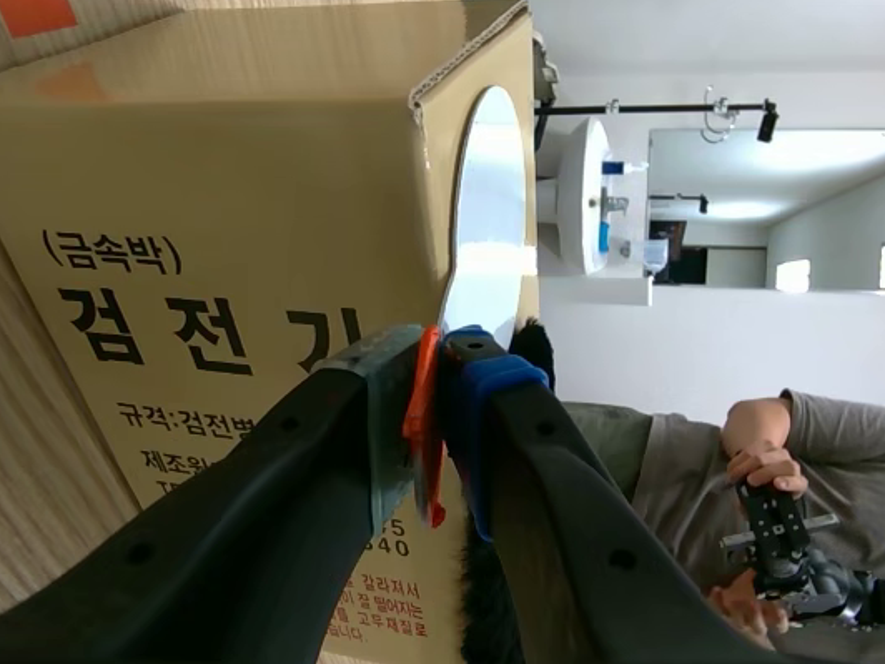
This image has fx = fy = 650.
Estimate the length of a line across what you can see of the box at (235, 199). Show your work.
Real size ≈ 13.8 cm
Edge pixels: (35, 305), (529, 45)
Size in pixels = sqrt((529 - 35)^2 + (305 - 45)^2) = 558 px
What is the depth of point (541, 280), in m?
2.421
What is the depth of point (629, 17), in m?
1.956
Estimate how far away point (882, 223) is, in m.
2.291
